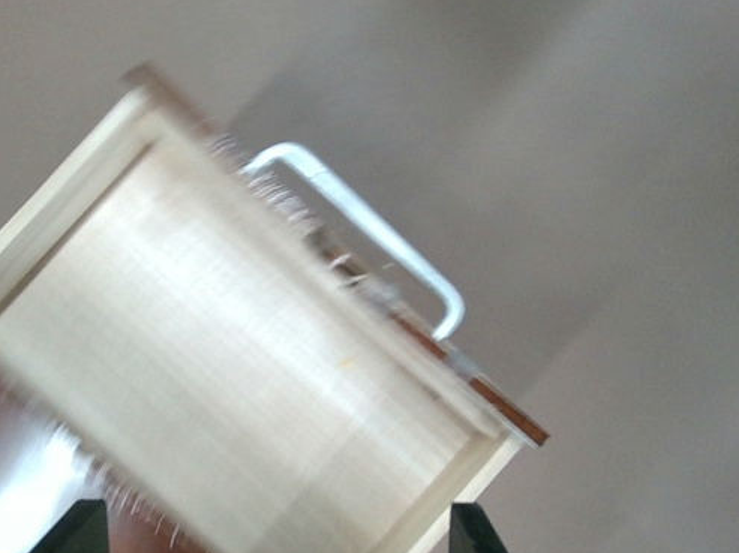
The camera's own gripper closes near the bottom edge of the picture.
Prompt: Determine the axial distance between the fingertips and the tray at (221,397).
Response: about 230 mm

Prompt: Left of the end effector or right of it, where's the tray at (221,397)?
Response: left

